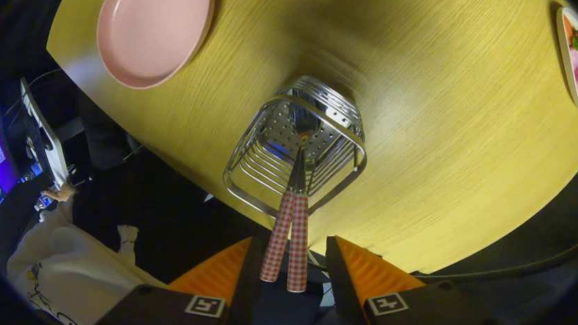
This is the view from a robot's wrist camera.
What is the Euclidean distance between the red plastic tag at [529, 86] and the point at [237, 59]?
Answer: I can't answer that: there isn't a red plastic tag in the photo.
Find a pink plate. Give the pixel, then the depth in inches.
Answer: [154, 19], 7.2 inches
which is nearer, the point at [442, 107] or the point at [347, 192]
Answer: the point at [442, 107]
